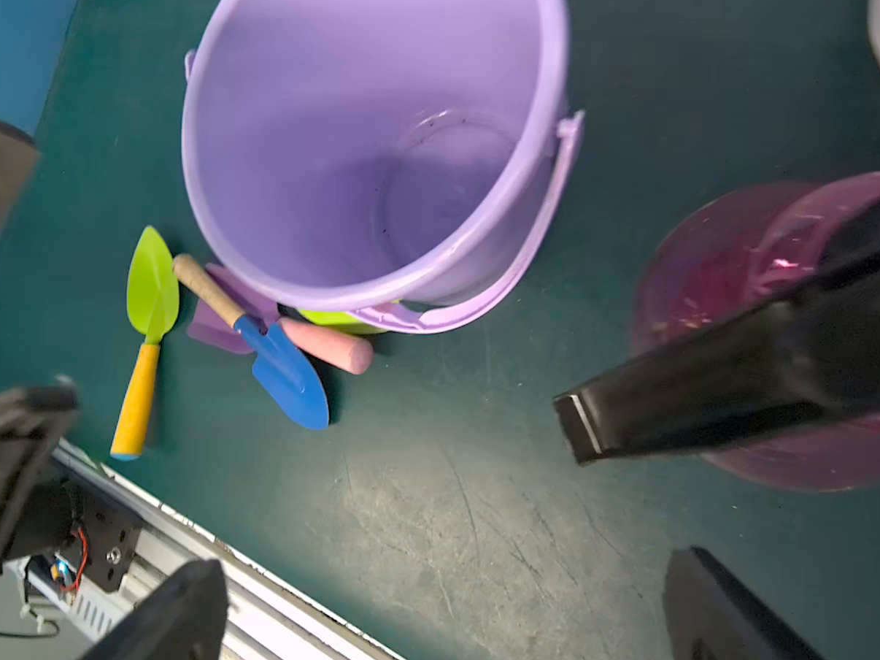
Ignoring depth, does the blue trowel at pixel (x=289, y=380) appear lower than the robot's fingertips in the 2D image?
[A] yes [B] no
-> B
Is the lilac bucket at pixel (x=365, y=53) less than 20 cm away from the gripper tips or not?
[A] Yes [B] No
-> B
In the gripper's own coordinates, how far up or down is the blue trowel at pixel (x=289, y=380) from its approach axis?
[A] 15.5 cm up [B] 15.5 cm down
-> B
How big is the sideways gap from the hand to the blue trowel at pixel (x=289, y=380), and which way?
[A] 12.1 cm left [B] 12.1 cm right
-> A
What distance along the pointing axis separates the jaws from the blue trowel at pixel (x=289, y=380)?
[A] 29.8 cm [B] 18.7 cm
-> A
